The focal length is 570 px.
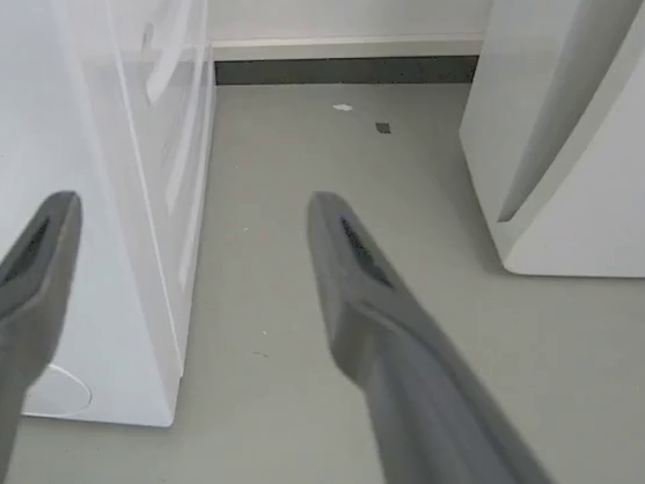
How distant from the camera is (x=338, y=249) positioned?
0.322ft

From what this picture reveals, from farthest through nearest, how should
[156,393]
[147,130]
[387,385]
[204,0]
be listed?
[204,0]
[156,393]
[147,130]
[387,385]

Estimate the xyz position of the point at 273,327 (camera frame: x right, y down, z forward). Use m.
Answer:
(-0.048, 0.081, 0.567)

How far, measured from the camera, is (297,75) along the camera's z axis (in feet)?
2.745

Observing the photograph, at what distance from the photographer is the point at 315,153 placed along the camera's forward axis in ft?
2.431

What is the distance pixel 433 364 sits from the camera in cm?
8.1

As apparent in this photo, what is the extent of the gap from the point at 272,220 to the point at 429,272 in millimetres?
171

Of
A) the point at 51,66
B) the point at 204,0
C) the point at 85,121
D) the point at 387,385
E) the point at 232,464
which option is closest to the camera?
the point at 387,385

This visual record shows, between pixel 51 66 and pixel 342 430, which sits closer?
pixel 51 66

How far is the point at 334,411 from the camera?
0.519 meters

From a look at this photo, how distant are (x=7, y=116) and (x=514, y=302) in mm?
512

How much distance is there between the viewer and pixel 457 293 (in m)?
0.611

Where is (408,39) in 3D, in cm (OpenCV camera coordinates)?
(11.5, -27.3, 79.0)

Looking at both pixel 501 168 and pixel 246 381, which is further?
pixel 501 168

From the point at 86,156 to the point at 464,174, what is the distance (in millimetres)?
564

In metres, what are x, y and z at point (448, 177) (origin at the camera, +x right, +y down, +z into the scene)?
(0.145, -0.078, 0.721)

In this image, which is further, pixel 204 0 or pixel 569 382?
pixel 204 0

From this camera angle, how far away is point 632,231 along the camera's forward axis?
1.828 feet

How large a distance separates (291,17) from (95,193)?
583 millimetres

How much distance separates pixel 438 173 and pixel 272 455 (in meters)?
0.392

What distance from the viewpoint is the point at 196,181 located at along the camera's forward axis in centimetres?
57.4

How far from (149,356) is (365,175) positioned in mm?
413

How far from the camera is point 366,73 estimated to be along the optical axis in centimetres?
83.2
